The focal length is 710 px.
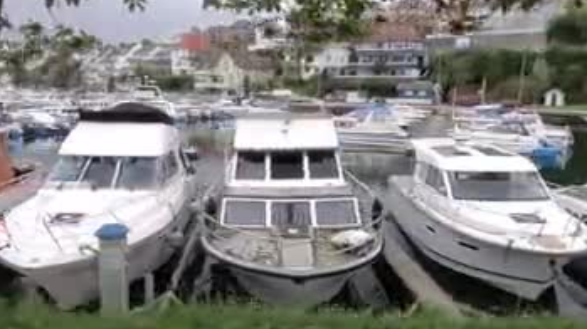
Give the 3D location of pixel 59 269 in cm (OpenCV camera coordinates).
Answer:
(-348, 156, 1044)

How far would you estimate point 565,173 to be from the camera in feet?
129

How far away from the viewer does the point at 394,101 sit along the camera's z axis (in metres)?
61.8

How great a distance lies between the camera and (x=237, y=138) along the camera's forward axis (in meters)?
15.2

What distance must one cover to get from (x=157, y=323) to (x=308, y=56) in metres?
2.76

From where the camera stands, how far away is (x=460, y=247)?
45.0 feet

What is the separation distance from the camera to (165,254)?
42.4ft

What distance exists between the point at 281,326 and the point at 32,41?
2586 millimetres

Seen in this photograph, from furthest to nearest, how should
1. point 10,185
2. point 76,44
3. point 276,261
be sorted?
point 10,185
point 276,261
point 76,44

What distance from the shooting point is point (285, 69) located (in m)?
5.68

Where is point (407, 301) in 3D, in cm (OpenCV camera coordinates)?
(207, 249, 1301)

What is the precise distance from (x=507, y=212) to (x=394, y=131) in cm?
2200

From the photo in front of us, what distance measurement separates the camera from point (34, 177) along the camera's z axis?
1967cm

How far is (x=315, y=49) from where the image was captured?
5619 mm

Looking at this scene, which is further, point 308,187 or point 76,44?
point 308,187

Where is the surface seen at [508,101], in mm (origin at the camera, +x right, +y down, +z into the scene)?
(24084, -7049, 81056)

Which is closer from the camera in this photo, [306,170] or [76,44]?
[76,44]

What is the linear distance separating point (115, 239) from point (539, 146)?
3632cm

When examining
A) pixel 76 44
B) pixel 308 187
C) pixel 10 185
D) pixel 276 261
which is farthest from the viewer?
pixel 10 185

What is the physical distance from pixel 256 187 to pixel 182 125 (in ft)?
175

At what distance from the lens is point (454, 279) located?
47.3ft

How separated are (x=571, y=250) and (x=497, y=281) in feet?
4.91

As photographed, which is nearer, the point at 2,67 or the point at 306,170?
the point at 2,67
